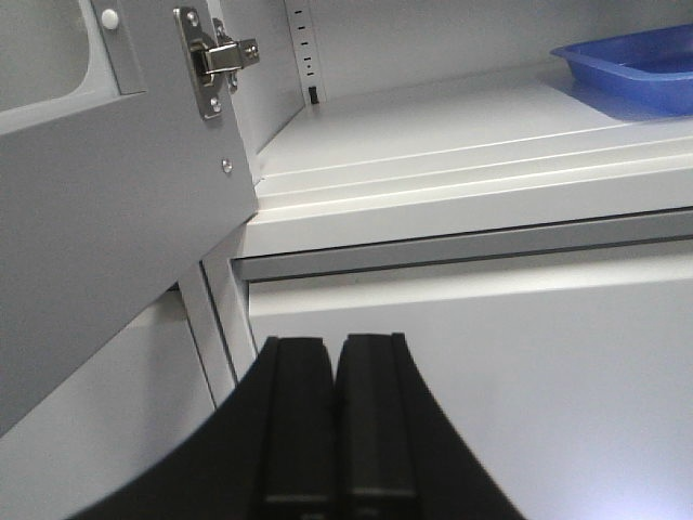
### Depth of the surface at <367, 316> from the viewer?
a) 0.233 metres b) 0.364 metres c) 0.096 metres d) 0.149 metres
b

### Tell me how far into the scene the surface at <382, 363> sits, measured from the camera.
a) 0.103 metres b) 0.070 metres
a

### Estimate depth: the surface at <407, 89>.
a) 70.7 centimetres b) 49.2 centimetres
a

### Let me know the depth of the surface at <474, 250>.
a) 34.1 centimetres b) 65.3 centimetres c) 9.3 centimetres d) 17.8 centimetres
a

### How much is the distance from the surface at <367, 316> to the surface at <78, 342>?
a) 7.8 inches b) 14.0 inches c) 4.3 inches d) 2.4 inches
a

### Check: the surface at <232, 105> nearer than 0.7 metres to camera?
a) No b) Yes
b

